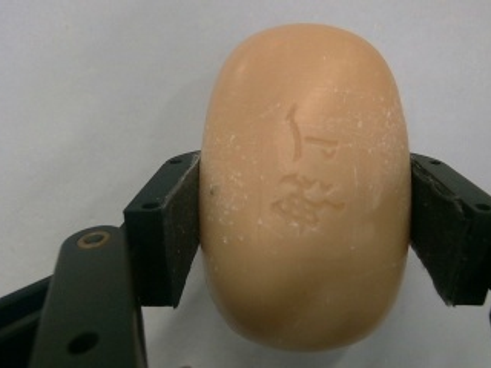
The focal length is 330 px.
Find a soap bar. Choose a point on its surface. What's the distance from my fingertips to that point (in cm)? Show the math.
Where the fingertips would meet: pixel (295, 169), depth: about 10.8 cm
Soap bar: pixel (304, 167), depth: about 7.8 cm
Ahead = object depth - fingertip depth = 7.8 - 10.8 = -3.0 cm
Right of the fingertips: about 0.1 cm
Down from the fingertips: about 0.1 cm
Total distance = sqrt(ahead^2 + right^2 + down^2) = sqrt((-3.0)^2 + 0.1^2 + 0.1^2) = 3.0 cm
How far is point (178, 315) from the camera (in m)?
0.116
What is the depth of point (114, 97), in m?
0.128
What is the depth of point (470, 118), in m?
0.131
